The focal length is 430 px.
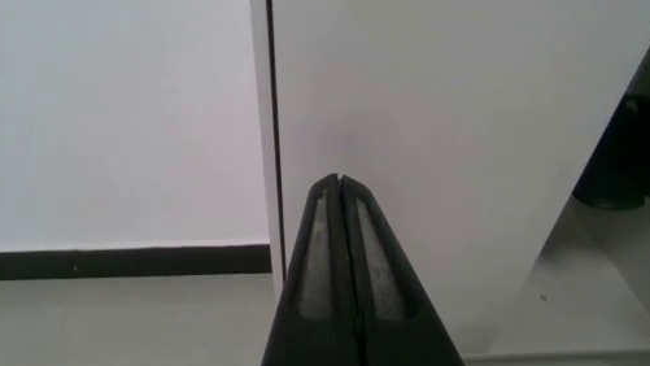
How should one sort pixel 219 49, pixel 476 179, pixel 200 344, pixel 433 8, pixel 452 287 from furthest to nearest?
1. pixel 200 344
2. pixel 219 49
3. pixel 452 287
4. pixel 476 179
5. pixel 433 8

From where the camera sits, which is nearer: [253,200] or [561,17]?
[561,17]

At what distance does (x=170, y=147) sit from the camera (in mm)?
607

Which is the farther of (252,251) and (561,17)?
(252,251)

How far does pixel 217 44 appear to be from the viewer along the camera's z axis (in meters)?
0.526

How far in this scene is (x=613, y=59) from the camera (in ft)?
0.938

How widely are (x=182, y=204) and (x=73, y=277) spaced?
267 millimetres

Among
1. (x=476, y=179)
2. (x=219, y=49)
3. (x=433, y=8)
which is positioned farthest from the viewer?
(x=219, y=49)

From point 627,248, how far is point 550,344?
193mm

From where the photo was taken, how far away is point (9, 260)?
70.1 centimetres

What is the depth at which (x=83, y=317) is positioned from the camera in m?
0.683

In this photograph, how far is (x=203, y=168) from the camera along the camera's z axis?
2.074 feet

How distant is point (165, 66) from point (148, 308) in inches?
15.99

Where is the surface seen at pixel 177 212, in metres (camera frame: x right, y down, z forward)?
(-0.241, 0.048, 0.678)

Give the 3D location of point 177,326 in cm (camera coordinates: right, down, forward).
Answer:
(-24.4, 23.6, 67.7)

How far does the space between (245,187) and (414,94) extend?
42.5 centimetres

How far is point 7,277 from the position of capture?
2.367 feet

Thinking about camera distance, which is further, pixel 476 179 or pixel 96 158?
pixel 96 158

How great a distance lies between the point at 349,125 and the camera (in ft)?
0.947

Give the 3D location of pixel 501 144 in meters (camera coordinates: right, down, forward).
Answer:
(0.127, -0.027, 0.316)

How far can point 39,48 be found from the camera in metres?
0.514

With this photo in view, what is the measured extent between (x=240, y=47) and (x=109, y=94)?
18.8 cm

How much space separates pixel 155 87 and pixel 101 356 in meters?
0.424
